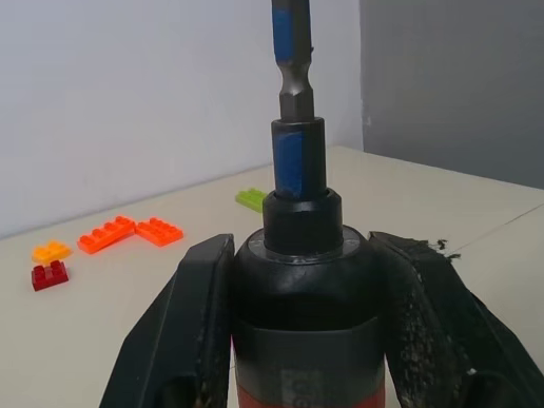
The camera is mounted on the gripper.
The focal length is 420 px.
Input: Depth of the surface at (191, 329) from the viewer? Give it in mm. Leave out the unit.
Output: 64
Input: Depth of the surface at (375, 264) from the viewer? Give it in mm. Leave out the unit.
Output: 85
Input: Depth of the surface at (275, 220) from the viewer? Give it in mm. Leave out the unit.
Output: 83
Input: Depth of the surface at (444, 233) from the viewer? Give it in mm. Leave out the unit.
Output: 423
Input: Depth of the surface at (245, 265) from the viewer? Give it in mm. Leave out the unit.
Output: 85
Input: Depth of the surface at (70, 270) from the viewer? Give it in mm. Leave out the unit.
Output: 436
